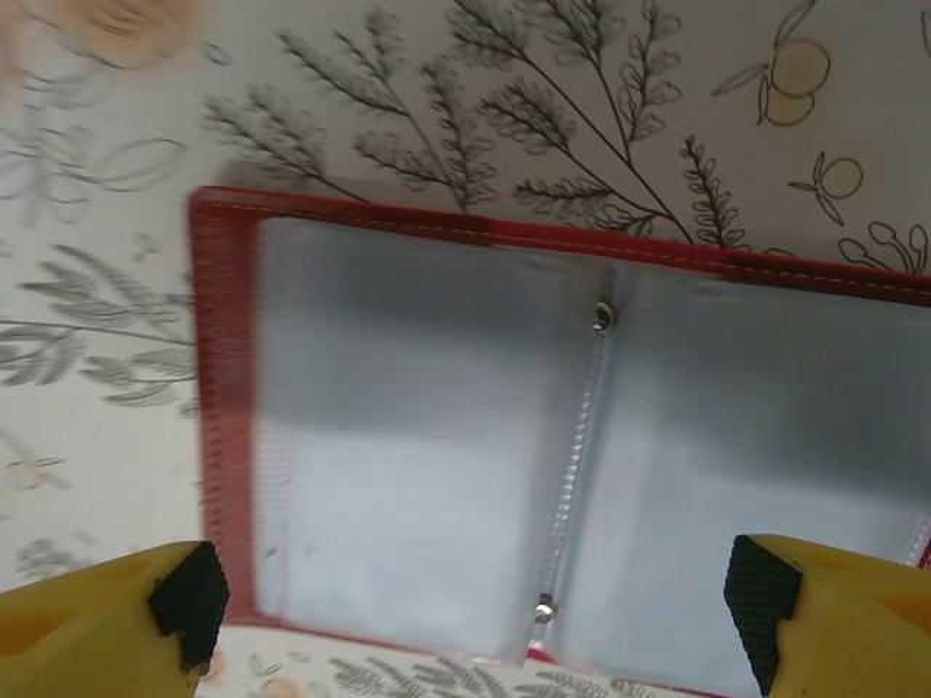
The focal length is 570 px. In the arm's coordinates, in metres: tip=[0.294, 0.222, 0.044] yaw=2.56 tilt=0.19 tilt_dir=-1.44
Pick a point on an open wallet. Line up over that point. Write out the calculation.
Open wallet: pixel (424, 438)
Where the gripper would land: (489, 485)
Error right in the image ≈ -0.014 m
Error up in the image ≈ 0.010 m
Image right, in the arm's axes = (cos(yaw), sin(yaw)) = (cos(2.56), sin(2.56)) = (-0.836, 0.549)
Image up, in the arm's axes = (-sin(yaw), cos(yaw)) = (-0.549, -0.836)
Move = error right × image right + error up × image up = -0.014 × (-0.836, 0.549) + 0.010 × (-0.549, -0.836) = (0.006, -0.016) m
Goal = tip + move = (0.294, 0.222) + (0.006, -0.016) = (0.300, 0.206) m
Distance to move = √(0.006² + (-0.016)²) = 0.017 m
Already lined up (within 0.02 m)? 0.017 < 0.02, so yes
